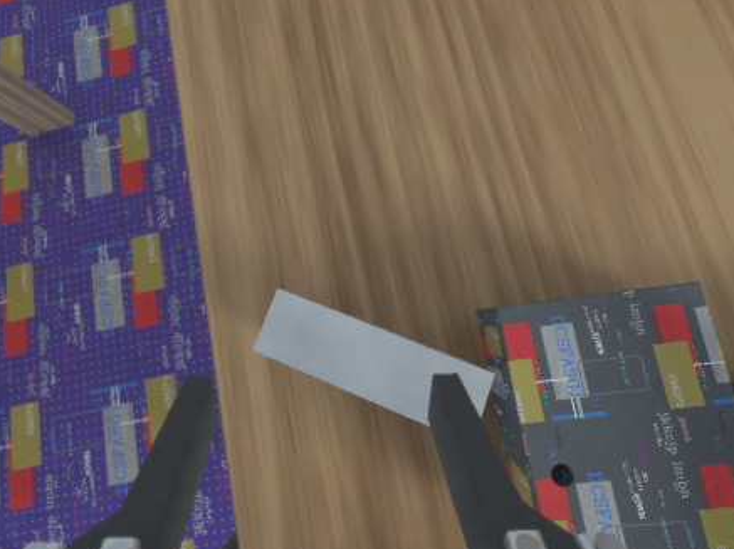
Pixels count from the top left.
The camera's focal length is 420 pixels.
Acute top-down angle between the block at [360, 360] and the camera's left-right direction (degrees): 21
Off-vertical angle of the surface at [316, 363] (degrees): 90
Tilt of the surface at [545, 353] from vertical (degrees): 90
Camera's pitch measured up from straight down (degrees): 7
